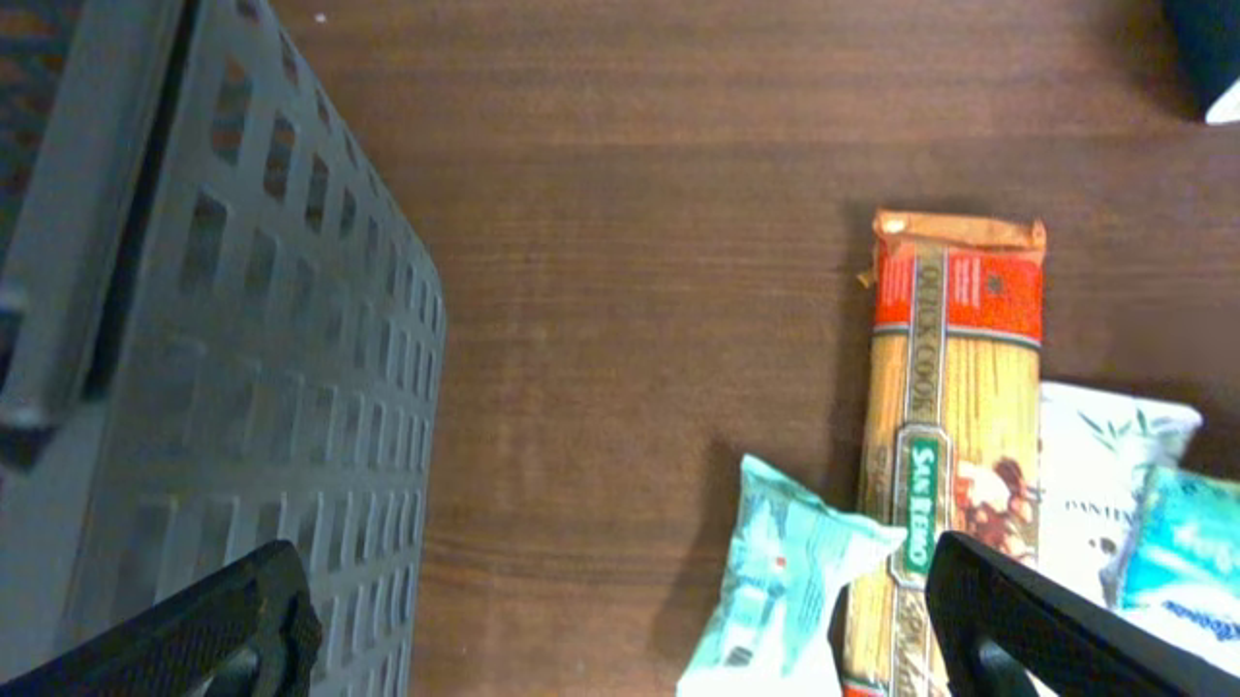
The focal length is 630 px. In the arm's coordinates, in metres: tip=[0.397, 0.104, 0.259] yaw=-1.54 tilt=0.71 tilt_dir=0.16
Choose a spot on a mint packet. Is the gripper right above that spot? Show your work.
Mint packet: at (806, 545)
Spot straight below the gripper: (670, 526)
Gap right in the picture ~ 0.068 m
Gap up in the picture ~ -0.006 m
Picture right, in the arm's axes = (cos(yaw), sin(yaw)) = (cos(-1.54), sin(-1.54)) = (0.031, -1.000)
Picture up, in the arm's axes = (-sin(yaw), cos(yaw)) = (1.000, 0.031)
Move = gap right * picture right + gap up * picture up = 0.068 * (0.031, -1.000) + (-0.006) * (1.000, 0.031) = (-0.004, -0.068) m
Target = tip + move = (0.397, 0.104) + (-0.004, -0.068) = (0.393, 0.036) m
Distance to move = sqrt((-0.004)**2 + (-0.068)**2) = 0.068 m
Lined up (within 0.02 m)? 0.068 >= 0.02, so no
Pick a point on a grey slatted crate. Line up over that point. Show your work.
Grey slatted crate: at (260, 426)
Spot straight below the gripper: (670, 526)
Gap right in the picture ~ -0.111 m
Gap up in the picture ~ 0.031 m
Picture right, in the arm's axes = (cos(yaw), sin(yaw)) = (cos(-1.54), sin(-1.54)) = (0.031, -1.000)
Picture up, in the arm's axes = (-sin(yaw), cos(yaw)) = (1.000, 0.031)
Move = gap right * picture right + gap up * picture up = -0.111 * (0.031, -1.000) + 0.031 * (1.000, 0.031) = (0.028, 0.112) m
Target = tip + move = (0.397, 0.104) + (0.028, 0.112) = (0.425, 0.216) m
Distance to move = sqrt(0.028**2 + 0.112**2) = 0.115 m
Lined up to begin with (within 0.02 m)? 0.115 >= 0.02, so no
